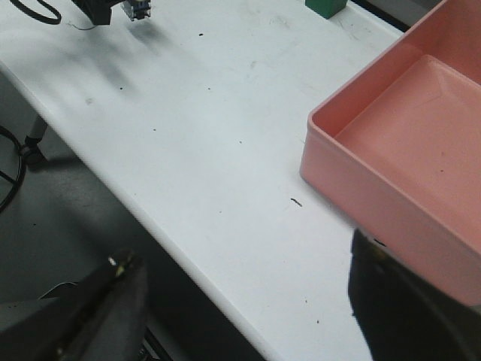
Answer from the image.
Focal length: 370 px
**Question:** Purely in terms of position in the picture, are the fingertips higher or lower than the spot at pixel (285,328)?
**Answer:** In the picture, the fingertips appear higher than the spot at pixel (285,328).

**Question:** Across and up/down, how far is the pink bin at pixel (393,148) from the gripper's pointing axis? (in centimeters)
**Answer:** To center the pink bin at pixel (393,148) on the tool axis, the gripper moves 18.5 cm to the right and 6.3 cm down.

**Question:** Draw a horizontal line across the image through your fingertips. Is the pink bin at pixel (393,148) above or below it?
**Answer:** In the image, the pink bin at pixel (393,148) is above the fingertips.

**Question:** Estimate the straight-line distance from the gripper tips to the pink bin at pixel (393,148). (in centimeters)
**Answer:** The fingertips are 39.4 cm from the pink bin at pixel (393,148).

